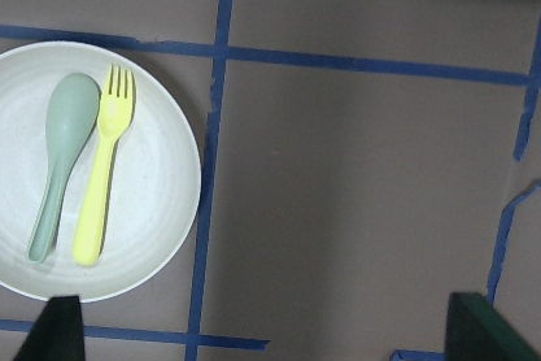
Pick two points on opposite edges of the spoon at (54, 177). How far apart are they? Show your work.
Actual size: about 15.5 cm
Edge pixels: (34, 261), (81, 74)
Size in pixels = sqrt((81 - 34)^2 + (261 - 74)^2) = 193 px
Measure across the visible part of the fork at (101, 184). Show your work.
Actual size: about 15.6 cm
Edge pixels: (86, 265), (123, 69)
Size in pixels = sqrt((123 - 86)^2 + (265 - 69)^2) = 199 px
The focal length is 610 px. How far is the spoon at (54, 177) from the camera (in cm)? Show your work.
Distance from the camera = focal length * actual size / size in pixels = 610 * 15.5 / 193 = 49.0 cm
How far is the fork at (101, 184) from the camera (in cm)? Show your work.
Distance from the camera = focal length * actual size / size in pixels = 610 * 15.6 / 199 = 47.8 cm
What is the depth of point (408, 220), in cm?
48.3
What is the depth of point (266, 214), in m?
0.48
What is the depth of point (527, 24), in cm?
45.2
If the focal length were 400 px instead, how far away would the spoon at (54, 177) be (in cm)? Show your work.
Distance from the camera = focal length * actual size / size in pixels = 400 * 15.5 / 193 = 32.1 cm
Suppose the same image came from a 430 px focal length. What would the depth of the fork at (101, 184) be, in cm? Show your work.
Distance from the camera = focal length * actual size / size in pixels = 430 * 15.6 / 199 = 33.7 cm
